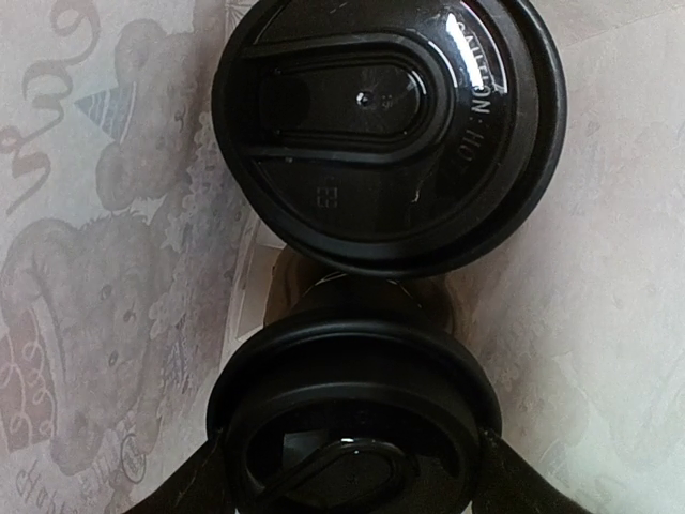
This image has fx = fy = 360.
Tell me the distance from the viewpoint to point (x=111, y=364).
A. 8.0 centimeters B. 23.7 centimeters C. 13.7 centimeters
C
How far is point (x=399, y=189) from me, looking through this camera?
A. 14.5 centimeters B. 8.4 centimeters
B
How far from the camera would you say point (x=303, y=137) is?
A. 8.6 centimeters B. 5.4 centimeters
A
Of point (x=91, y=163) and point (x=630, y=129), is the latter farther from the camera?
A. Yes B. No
B
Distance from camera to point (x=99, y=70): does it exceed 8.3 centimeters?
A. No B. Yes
B
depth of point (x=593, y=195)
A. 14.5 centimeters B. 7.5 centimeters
A
